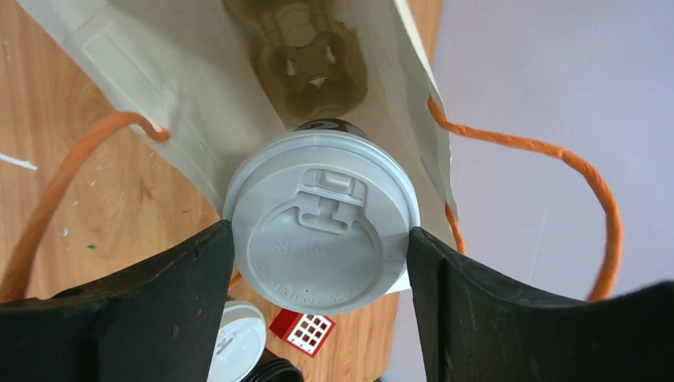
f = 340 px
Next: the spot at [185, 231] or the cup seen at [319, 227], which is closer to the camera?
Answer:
the cup seen at [319, 227]
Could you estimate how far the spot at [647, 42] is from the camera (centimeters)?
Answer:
About 44.1 cm from the camera.
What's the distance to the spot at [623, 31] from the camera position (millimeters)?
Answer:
It's 455 mm away.
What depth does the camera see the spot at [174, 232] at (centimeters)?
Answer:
It's 36.1 cm away.
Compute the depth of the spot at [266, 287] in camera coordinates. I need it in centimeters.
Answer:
Around 15.3 cm.
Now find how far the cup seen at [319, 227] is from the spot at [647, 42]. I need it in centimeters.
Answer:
Estimated: 54.7 cm.
